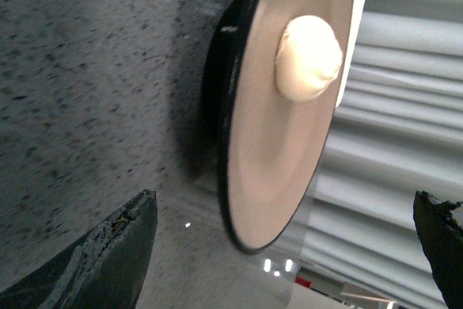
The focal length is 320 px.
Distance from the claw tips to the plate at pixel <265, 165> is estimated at 14 cm.
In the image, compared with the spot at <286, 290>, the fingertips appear higher.
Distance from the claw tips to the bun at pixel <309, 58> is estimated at 12 cm.
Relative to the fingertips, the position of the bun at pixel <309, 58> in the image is higher.
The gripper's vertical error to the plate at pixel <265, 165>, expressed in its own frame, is 7 cm down.
